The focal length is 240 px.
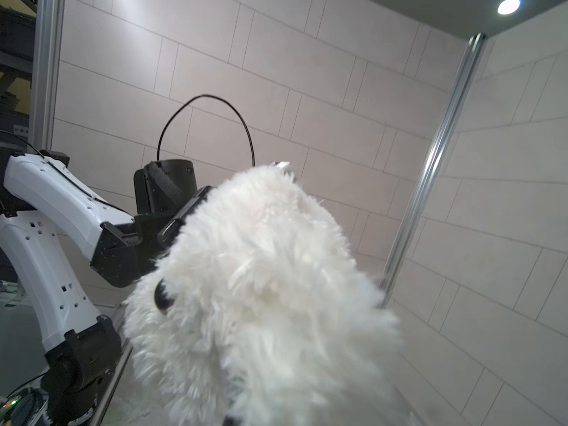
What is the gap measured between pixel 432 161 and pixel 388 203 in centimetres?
16.8

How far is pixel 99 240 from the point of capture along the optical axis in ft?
0.948

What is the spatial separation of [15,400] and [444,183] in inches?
41.34

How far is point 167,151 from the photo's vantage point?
2.063ft

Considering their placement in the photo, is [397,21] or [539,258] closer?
[539,258]

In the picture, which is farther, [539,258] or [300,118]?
[300,118]

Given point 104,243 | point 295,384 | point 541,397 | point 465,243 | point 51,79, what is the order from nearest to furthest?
point 295,384, point 104,243, point 541,397, point 51,79, point 465,243

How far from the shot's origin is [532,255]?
0.548 m

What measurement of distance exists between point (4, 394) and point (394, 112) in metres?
1.071

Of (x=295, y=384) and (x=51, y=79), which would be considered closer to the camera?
(x=295, y=384)

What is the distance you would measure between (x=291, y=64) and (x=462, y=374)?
839 mm

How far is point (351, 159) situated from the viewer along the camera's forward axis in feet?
2.540

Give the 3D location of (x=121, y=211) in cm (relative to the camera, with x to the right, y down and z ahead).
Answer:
(-24.3, -0.1, 33.6)

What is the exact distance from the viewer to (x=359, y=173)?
78.6 cm

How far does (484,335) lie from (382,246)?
0.326 m

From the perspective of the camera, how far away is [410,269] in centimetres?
79.6

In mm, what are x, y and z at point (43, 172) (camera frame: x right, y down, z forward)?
(-328, -52, 299)

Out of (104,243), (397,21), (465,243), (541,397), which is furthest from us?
(397,21)

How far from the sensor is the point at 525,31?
68.7 cm

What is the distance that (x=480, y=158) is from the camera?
27.42 inches

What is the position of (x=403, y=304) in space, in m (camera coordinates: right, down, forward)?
(0.367, 0.273, 0.784)

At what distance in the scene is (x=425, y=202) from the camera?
0.811m

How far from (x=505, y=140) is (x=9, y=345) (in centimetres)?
117.7
